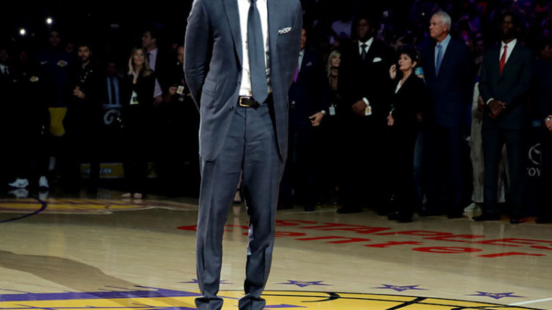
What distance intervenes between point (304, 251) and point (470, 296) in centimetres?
205

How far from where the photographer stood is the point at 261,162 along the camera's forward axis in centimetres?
435

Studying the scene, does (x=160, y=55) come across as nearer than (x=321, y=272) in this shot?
No

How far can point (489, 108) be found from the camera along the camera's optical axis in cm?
963

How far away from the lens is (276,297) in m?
5.21

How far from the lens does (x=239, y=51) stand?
4.28 metres

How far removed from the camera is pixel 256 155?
4339 mm

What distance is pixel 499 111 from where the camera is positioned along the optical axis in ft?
31.2

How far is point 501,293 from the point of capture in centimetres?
551

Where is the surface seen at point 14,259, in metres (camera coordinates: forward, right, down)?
(6.57, -1.71, 0.68)

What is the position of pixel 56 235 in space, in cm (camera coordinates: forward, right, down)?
(802, -175, 64)

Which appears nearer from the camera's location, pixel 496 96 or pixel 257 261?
pixel 257 261

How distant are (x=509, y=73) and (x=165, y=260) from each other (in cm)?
435

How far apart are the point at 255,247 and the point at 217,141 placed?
487 mm

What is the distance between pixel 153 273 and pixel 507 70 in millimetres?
4805

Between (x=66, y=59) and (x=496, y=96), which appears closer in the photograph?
(x=496, y=96)

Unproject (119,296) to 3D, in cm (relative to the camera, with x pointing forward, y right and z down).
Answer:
(519, -81, 73)

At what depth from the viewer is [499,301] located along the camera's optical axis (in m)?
5.24

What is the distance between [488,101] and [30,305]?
234 inches

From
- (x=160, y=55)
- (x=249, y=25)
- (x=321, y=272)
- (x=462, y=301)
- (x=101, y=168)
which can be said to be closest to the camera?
(x=249, y=25)

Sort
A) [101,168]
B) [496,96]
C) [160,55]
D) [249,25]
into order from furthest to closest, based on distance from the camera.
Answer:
[101,168] → [160,55] → [496,96] → [249,25]

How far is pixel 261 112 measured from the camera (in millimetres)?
4334

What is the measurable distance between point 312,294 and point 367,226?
12.9ft
